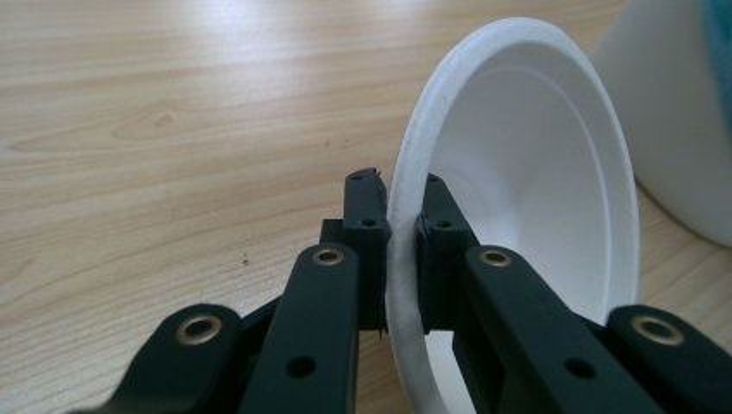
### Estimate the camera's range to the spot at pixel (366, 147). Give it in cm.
In camera coordinates, the spot at pixel (366, 147) has a depth of 20.8 centimetres.

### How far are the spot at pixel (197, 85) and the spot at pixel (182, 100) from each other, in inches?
A straight line from the spot at pixel (197, 85) to the spot at pixel (182, 100) would be 0.6 inches long.

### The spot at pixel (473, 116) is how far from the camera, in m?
Looking through the camera, the spot at pixel (473, 116) is about 0.166 metres away.

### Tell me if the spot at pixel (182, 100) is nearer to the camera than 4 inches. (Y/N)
N

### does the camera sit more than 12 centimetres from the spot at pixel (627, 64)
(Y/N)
Y

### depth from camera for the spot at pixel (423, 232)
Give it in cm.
The estimated depth of the spot at pixel (423, 232) from the camera is 8.7 centimetres.

